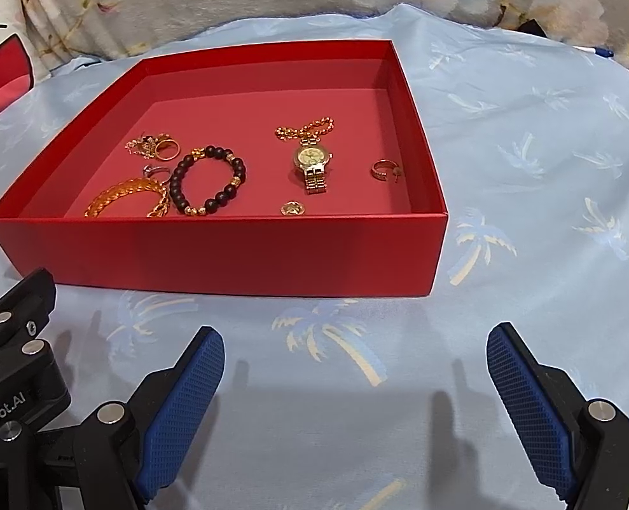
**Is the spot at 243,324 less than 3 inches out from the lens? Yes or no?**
No.

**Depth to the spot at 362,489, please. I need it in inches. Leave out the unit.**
5

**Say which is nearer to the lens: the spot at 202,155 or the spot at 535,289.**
spot at 535,289

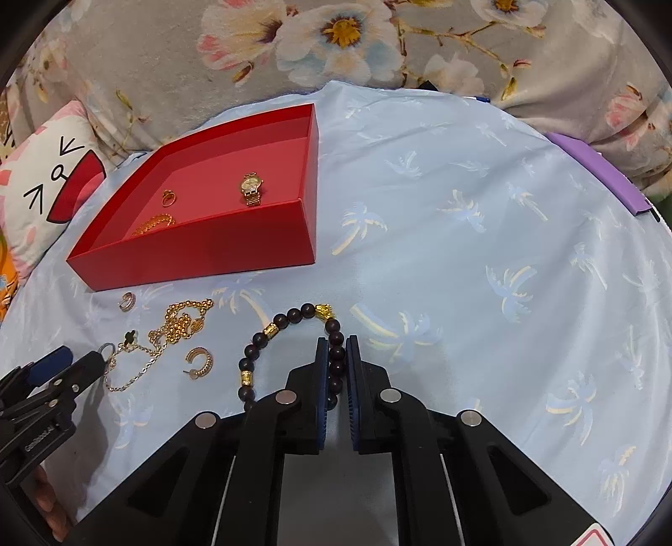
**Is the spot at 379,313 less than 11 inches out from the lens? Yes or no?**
Yes.

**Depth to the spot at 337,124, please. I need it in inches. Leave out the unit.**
12

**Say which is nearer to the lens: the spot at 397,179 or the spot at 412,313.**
spot at 412,313

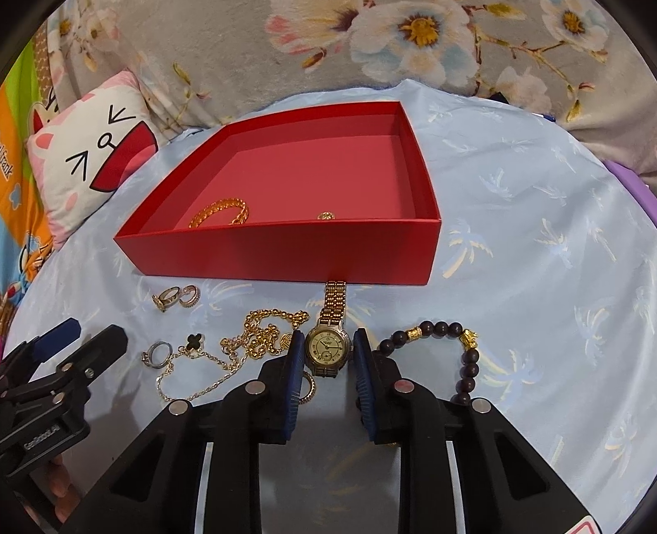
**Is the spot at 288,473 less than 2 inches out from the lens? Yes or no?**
No.

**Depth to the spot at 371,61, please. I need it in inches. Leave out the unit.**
13

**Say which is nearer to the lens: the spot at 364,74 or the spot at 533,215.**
spot at 533,215

